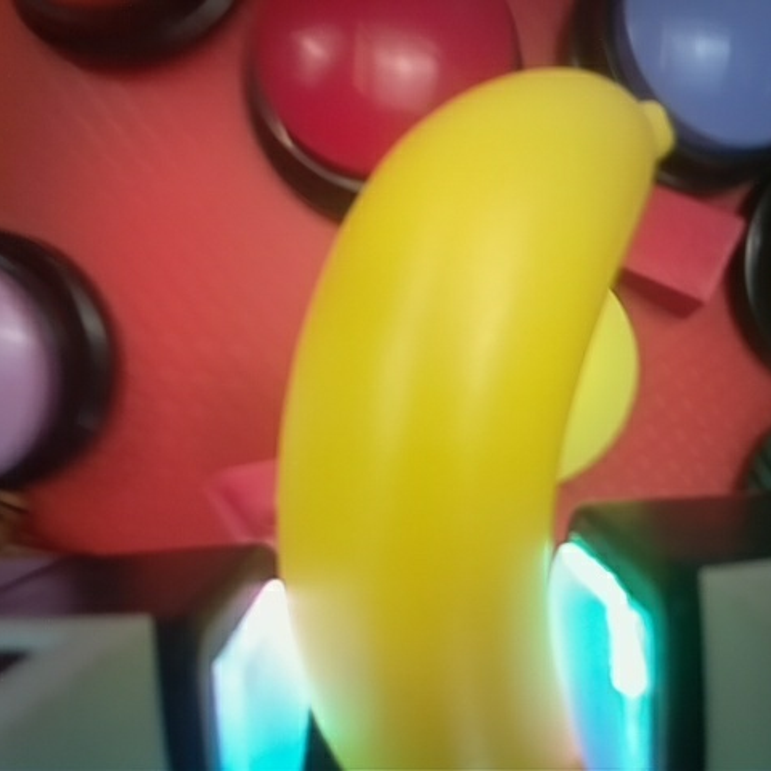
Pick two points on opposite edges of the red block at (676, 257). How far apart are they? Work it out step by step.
Physical size ≈ 3.4 cm
Edges: (657, 302), (701, 203)
Apparent size = √((701 − 657)² + (302 − 203)²) = 108 px
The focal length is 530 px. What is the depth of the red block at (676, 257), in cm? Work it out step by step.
Depth = focal length × physical size ÷ apparent size = 530 × 3.4 ÷ 108 = 16.7 cm
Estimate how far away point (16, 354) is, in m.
0.139
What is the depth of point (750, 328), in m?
0.184
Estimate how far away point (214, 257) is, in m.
0.172
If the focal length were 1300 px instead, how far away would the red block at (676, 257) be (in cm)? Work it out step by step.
Depth = focal length × physical size ÷ apparent size = 1300 × 3.4 ÷ 108 = 40.9 cm
